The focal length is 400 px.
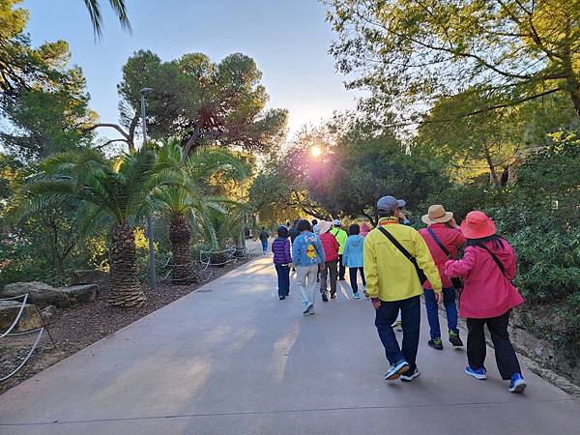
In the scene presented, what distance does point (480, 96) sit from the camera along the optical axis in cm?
816

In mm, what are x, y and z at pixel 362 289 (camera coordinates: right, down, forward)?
(1674, 1652, 9203)

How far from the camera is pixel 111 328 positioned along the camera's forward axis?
695 centimetres

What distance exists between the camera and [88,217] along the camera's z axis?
9375mm

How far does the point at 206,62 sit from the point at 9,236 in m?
17.0

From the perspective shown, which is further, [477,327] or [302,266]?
[302,266]

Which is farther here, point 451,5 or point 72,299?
point 72,299

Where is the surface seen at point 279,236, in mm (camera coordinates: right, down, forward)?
(-229, 426, 9062)

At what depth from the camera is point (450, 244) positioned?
475 centimetres

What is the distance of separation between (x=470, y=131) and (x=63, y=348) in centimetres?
881

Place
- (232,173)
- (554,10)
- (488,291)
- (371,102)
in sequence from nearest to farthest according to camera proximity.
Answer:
(488,291) < (554,10) < (371,102) < (232,173)

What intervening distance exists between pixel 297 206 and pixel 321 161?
9.51 m

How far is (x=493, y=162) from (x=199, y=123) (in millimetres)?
15501

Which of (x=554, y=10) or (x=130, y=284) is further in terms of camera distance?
(x=130, y=284)

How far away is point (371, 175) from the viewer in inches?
776

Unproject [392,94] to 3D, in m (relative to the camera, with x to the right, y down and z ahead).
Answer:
(2.39, -2.86, 9.30)

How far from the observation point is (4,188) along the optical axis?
34.6ft

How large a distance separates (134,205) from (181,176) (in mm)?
1268

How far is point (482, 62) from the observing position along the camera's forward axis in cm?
779

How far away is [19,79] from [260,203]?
697 inches

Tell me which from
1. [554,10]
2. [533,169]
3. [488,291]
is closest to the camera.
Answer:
[488,291]

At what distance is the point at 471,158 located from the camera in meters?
15.1

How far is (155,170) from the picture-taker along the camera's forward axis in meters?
8.37
